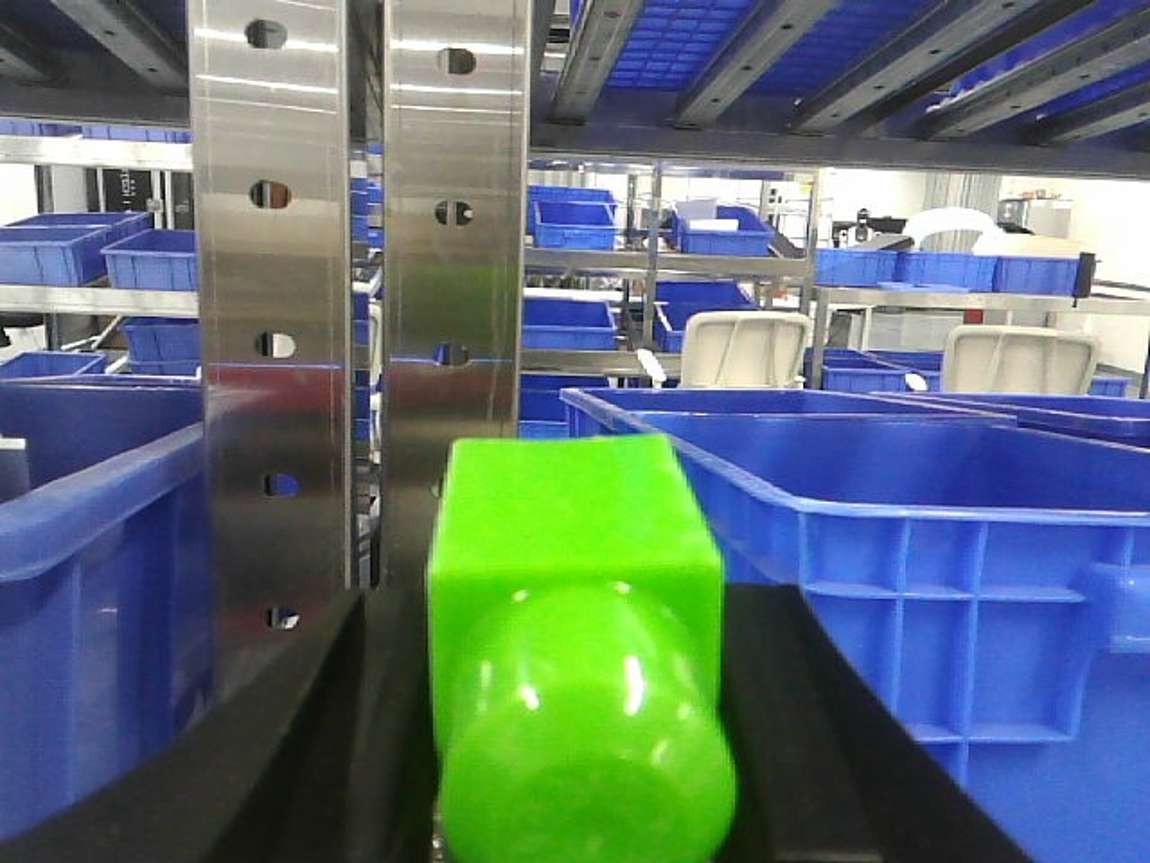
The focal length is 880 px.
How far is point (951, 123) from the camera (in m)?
0.974
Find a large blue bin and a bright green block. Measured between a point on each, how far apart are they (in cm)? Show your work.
Large blue bin: pixel (899, 542), depth ~ 27.6 cm
Bright green block: pixel (570, 594), depth ~ 8.9 cm
Difference in the image plane ~ 10.8 cm
Depth difference = 27.6 - 8.9 = 18.7 cm
Straight-line distance = sqrt(difference in the image plane**2 + depth difference**2) = sqrt(10.8**2 + 18.7**2) = 21.6 cm
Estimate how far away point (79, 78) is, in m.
0.883
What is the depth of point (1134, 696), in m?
0.289
